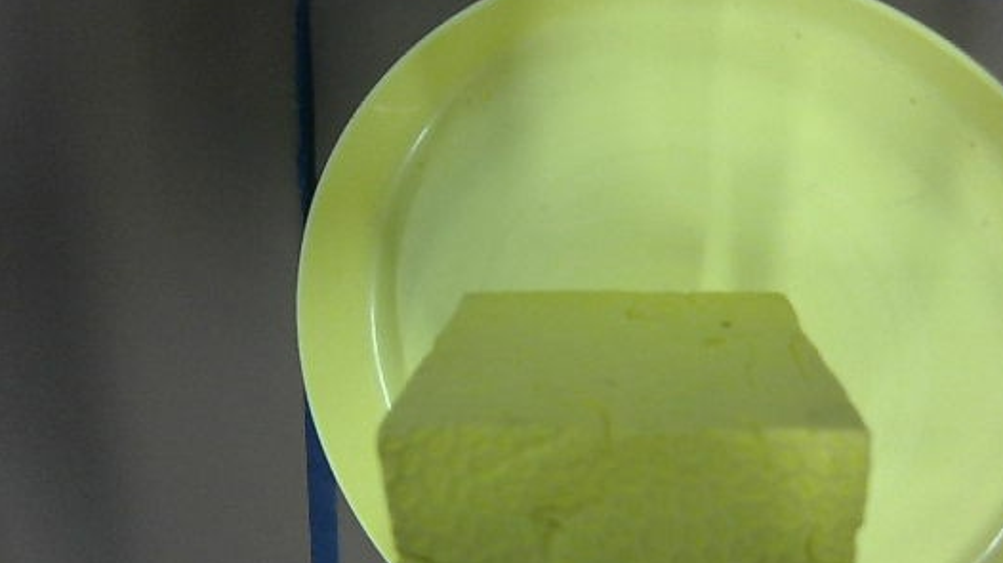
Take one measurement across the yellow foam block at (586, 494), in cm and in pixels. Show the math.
Physical span ≈ 6.1 cm
Edge pixels: (386, 494), (866, 494)
Apparent span = 866 − 386 = 480 px
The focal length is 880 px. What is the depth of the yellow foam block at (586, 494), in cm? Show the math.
Distance from the camera = focal length × physical span / apparent span = 880 × 6.1 / 480 = 11.2 cm
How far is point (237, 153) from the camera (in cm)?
25.0
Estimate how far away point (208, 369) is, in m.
0.275
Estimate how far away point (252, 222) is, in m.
0.254
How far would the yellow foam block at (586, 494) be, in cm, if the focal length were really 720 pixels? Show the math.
Distance from the camera = focal length × physical span / apparent span = 720 × 6.1 / 480 = 9.2 cm
